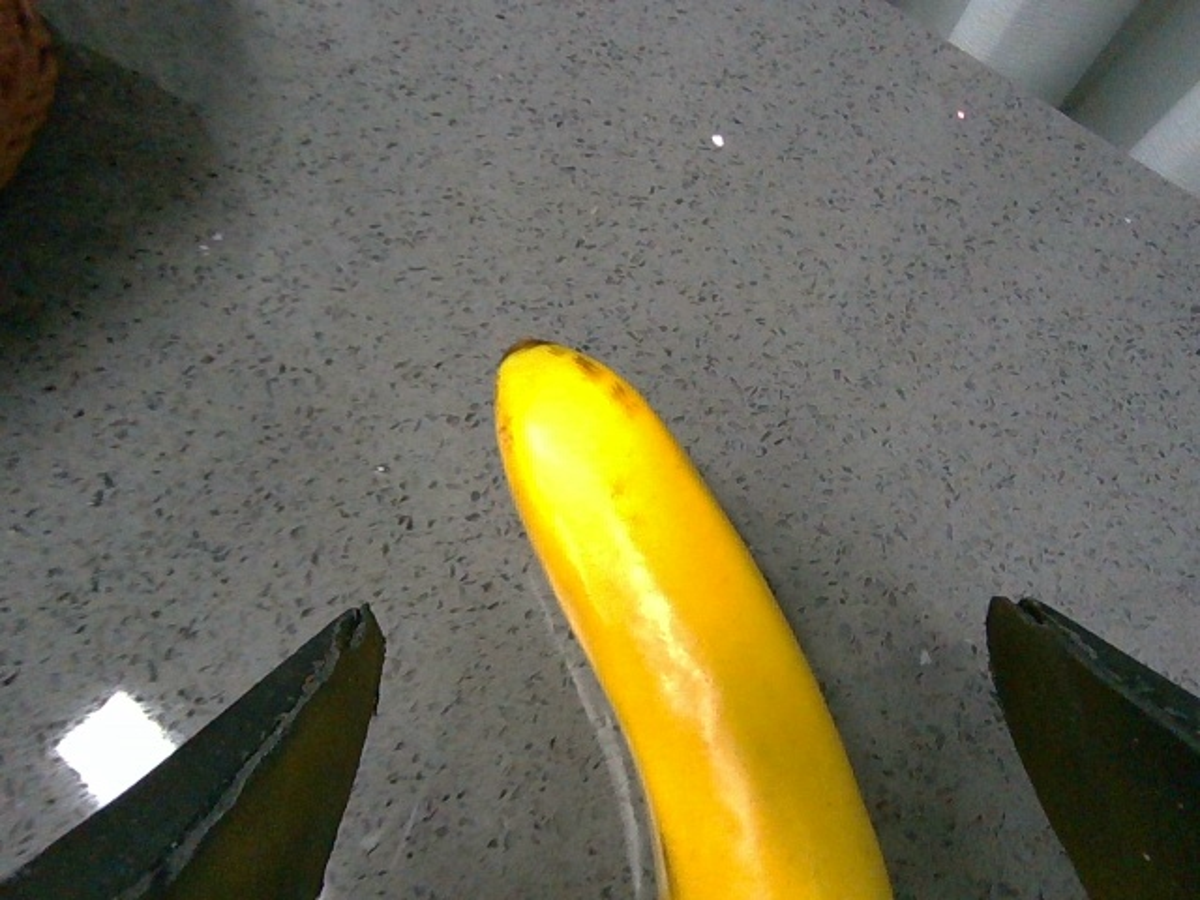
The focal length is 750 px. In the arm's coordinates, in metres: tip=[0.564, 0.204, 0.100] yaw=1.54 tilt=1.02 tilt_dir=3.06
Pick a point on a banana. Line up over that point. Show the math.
Banana: pixel (685, 640)
Spot straight below the gripper: (632, 670)
Offset right in the picture: about 0.008 m
Offset up in the picture: about 0.004 m
Picture right, in the arm's axes = (cos(yaw), sin(yaw)) = (cos(1.54), sin(1.54)) = (0.031, 1.000)
Picture up, in the arm's axes = (-sin(yaw), cos(yaw)) = (-1.000, 0.031)
Move = offset right * picture right + offset up * picture up = 0.008 * (0.031, 1.000) + 0.004 * (-1.000, 0.031) = (-0.004, 0.008) m
Goal = tip + move = (0.564, 0.204) + (-0.004, 0.008) = (0.560, 0.212) m
Length of the move = sqrt((-0.004)^2 + 0.008^2) = 0.009 m
Lined up before the move (within 0.02 m)? 0.009 < 0.02, so yes
